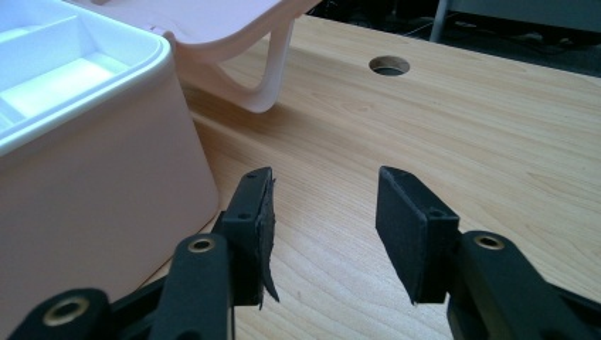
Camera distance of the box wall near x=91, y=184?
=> 14.4 centimetres
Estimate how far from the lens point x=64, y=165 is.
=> 13.0 centimetres
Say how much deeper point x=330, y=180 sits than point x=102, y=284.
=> 8.6 centimetres
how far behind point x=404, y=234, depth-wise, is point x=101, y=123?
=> 5.4 centimetres
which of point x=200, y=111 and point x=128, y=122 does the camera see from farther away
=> point x=200, y=111
